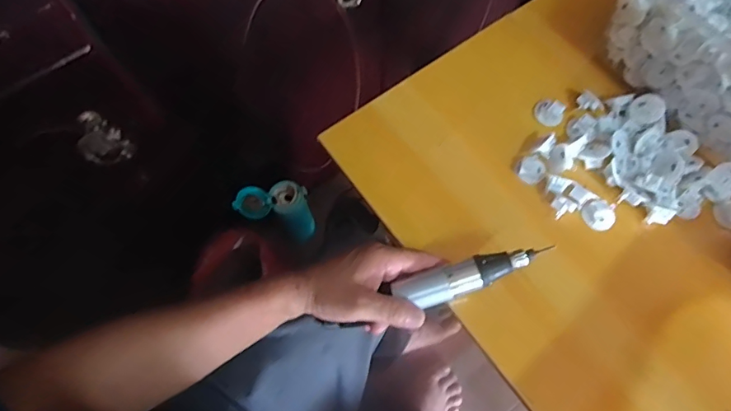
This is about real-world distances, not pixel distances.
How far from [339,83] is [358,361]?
1.463 feet

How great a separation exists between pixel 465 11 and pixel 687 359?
0.607 m

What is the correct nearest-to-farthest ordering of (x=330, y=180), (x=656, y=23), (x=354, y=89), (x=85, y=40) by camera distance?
(x=85, y=40) < (x=656, y=23) < (x=354, y=89) < (x=330, y=180)

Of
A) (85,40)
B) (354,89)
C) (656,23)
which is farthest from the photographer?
(354,89)

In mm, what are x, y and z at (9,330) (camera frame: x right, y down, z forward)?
(-459, 162, 622)

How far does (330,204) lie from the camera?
3.379 ft

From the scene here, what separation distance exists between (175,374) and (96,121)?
0.838 feet

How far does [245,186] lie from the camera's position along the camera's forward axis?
82.7 cm

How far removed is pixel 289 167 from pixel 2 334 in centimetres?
48.1

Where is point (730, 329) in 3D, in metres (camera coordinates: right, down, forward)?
(0.381, 0.129, 0.510)

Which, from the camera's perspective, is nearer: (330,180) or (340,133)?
(340,133)

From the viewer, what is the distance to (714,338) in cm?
51.6

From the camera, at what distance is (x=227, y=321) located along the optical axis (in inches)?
17.34

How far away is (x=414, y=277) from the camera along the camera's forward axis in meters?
0.462

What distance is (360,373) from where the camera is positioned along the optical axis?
0.533 m

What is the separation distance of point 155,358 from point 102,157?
9.15 inches

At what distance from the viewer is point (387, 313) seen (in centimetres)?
43.0

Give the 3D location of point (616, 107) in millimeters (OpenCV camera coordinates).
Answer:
(281, -110, 546)

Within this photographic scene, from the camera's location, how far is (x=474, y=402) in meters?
0.901

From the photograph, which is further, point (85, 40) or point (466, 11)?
point (466, 11)

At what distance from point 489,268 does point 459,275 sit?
0.091 feet

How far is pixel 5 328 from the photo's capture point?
61.6cm

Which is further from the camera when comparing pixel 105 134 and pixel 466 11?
pixel 466 11
